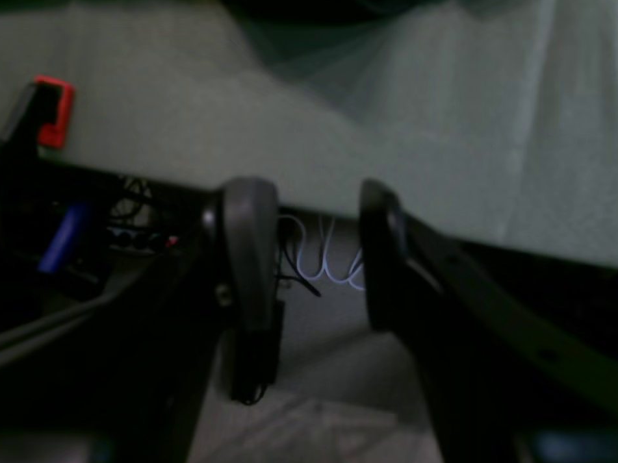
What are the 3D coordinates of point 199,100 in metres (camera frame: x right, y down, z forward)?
(-0.057, -0.068, 0.186)

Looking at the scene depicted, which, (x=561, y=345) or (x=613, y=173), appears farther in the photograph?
(x=613, y=173)

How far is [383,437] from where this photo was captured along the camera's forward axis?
0.968 m

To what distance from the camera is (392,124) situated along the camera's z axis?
0.604ft

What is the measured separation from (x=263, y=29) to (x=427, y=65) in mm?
87

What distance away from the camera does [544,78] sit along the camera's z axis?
18.2 centimetres

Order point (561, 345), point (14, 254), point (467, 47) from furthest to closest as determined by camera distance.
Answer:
point (14, 254) > point (467, 47) > point (561, 345)

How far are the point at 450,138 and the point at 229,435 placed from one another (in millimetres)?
1032

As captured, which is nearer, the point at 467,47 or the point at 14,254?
the point at 467,47

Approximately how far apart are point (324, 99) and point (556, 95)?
12.1 cm

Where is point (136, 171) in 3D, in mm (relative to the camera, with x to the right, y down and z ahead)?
(-90, -32, 189)

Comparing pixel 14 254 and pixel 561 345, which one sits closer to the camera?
pixel 561 345

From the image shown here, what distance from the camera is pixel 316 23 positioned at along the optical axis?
0.183 m

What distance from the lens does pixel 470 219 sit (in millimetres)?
185

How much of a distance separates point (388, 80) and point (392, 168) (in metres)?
0.045

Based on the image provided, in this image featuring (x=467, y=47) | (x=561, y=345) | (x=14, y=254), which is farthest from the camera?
(x=14, y=254)

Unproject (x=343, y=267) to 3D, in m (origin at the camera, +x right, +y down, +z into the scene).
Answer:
(0.092, 0.097, 0.946)

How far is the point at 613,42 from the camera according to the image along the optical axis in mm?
181

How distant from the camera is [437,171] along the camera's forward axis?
0.605ft

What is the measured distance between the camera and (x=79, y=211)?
8.47 inches

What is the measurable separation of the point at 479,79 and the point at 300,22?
97mm

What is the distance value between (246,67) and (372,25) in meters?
0.068

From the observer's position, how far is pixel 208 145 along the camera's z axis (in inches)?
7.36
